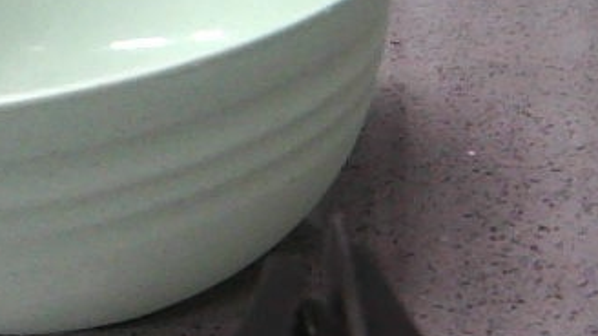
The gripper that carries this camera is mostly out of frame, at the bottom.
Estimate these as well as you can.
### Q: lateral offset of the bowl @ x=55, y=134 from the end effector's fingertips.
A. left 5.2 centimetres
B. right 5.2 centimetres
A.

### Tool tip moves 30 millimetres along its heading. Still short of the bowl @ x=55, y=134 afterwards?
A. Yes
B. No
A.

